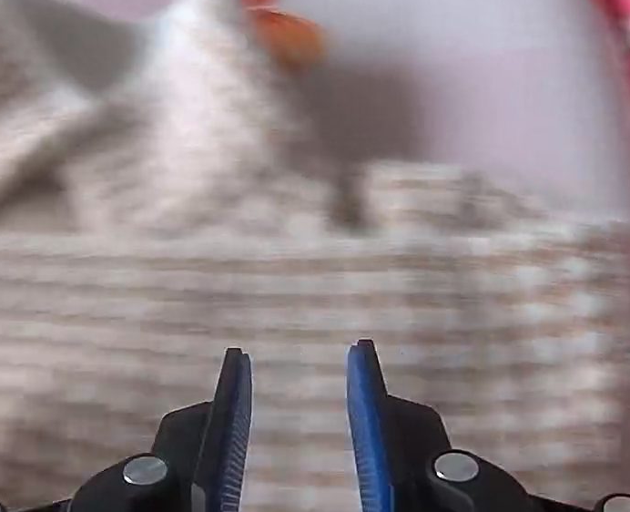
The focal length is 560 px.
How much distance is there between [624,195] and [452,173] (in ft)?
0.221

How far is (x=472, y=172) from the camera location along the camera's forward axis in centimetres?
19.7

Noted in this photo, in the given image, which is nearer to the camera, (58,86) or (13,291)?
(13,291)

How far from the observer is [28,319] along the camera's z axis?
0.166m

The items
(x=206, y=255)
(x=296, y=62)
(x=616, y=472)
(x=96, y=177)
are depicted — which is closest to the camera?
(x=616, y=472)

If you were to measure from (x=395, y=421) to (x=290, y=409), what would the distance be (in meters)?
0.056

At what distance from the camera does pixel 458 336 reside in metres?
0.144

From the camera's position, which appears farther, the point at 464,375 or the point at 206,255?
the point at 206,255

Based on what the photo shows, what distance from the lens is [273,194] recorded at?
0.623 feet

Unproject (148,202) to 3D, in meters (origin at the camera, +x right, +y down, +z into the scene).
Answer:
(-0.063, -0.020, 0.205)

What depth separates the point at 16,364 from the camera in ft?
0.520

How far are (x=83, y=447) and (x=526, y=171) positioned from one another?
0.578 ft

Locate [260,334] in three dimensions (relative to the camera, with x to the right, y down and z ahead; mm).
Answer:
(-15, 22, 154)

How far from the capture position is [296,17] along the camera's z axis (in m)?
0.286

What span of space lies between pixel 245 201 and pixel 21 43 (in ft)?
0.522

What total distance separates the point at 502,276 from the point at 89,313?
4.86 inches

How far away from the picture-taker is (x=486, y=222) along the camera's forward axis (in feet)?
0.573

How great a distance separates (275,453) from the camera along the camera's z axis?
0.447ft

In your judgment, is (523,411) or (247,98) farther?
(247,98)

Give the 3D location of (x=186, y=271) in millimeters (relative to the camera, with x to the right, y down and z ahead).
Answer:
(-39, 5, 167)

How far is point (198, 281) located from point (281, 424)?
5.1 centimetres

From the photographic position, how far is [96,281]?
0.169 m

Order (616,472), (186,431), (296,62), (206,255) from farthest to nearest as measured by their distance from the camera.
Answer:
(296,62)
(206,255)
(616,472)
(186,431)
